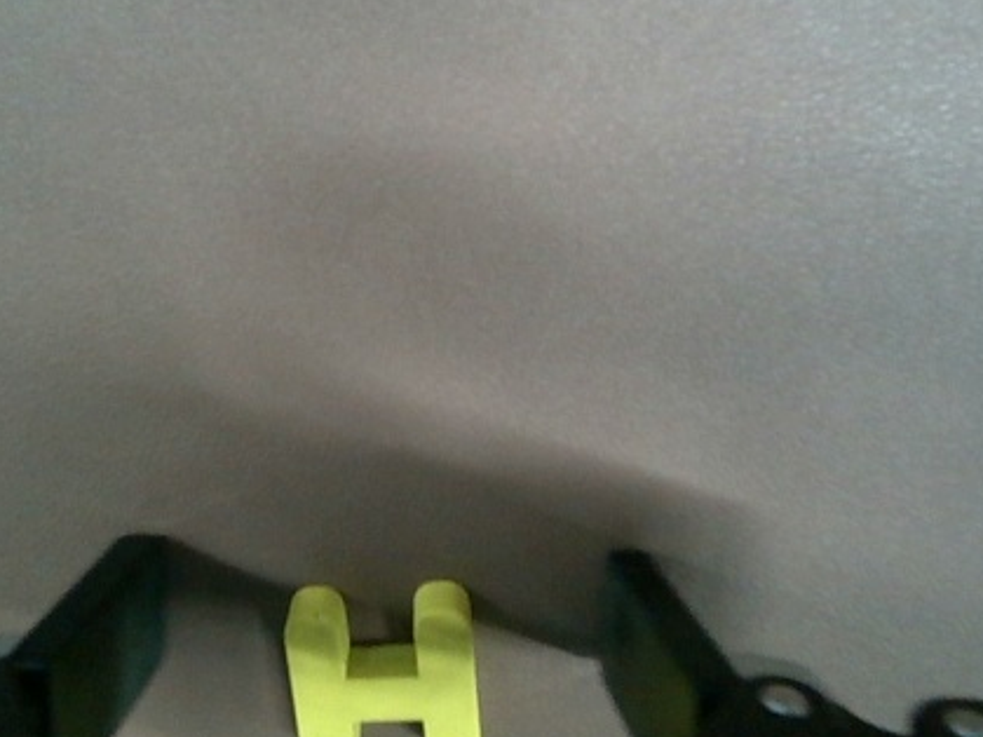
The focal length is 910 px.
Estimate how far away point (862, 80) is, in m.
0.121
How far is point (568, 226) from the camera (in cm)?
12.8
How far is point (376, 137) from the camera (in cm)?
12.6
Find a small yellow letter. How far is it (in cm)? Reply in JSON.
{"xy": [423, 679], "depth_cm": 13.9}
